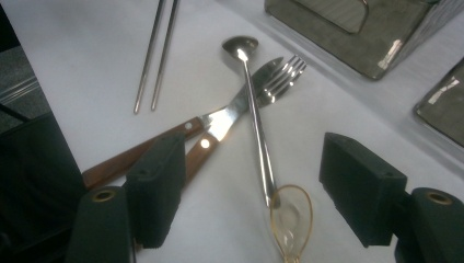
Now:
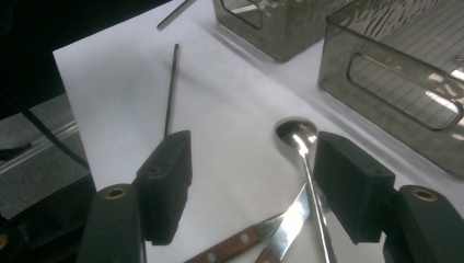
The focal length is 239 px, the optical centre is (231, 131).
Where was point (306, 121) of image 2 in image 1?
[251, 38]
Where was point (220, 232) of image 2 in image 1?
[167, 126]
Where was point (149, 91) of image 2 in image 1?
[100, 14]
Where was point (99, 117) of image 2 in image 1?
[46, 37]
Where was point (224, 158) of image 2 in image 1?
[174, 69]
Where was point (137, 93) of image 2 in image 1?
[87, 16]
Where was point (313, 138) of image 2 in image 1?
[254, 51]
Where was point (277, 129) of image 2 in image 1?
[223, 45]
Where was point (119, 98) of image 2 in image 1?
[68, 20]
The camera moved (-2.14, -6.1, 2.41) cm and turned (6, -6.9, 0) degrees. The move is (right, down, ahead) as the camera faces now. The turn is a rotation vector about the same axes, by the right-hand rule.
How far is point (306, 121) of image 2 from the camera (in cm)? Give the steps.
In image 1: (251, 38)
Lens distortion: small
With the camera's turn undone = (251, 38) rotated by (-6, 6.9, 0) degrees = (279, 64)
Disparity in y = 64 - 121 = -57 px
Pixels from centre = 64 - 131 = -67 px
Depth = (focal length * move down - pixels from centre * move ahead) / disparity = (239 * (-6.1) - (-67) * 2.41) / (-57) = (-1457.9 - (-161.47)) / (-57) = -1296.43 / (-57) = 22.7 cm
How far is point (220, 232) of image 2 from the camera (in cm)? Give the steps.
In image 1: (167, 126)
Lens distortion: small
With the camera's turn undone = (167, 126) rotated by (-6, 6.9, 0) degrees = (197, 151)
Disparity in y = 151 - 232 = -81 px
Pixels from centre = 151 - 131 = 20 px
Depth = (focal length * move down - pixels from centre * move ahead) / disparity = (239 * (-6.1) - 20 * 2.41) / (-81) = (-1457.9 - 48.2) / (-81) = -1506.1 / (-81) = 18.6 cm
